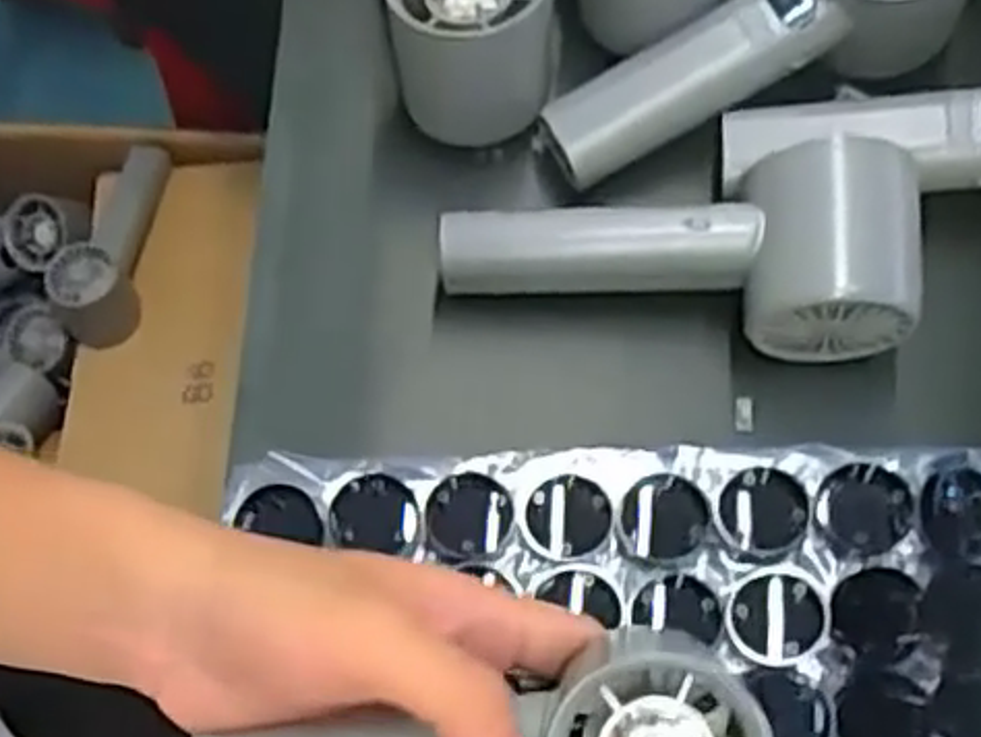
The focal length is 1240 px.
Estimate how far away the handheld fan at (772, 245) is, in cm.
42.8
